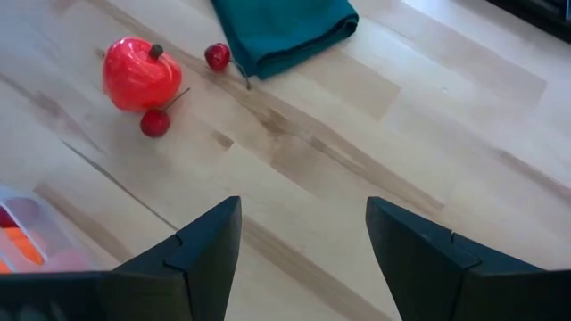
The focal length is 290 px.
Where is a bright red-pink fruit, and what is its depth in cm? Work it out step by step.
Position in the image: (135, 72)
Endpoints: (142, 39), (142, 111)
Size in pixels = 111 - 39 = 72 px
Actual size ≈ 5.5 cm
Depth = focal length * actual size / size in pixels = 290 * 5.5 / 72 = 22.2 cm
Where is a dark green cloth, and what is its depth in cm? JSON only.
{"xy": [285, 28], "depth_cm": 27.1}
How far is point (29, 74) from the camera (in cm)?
26.7
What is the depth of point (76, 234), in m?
0.231
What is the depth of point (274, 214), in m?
0.237
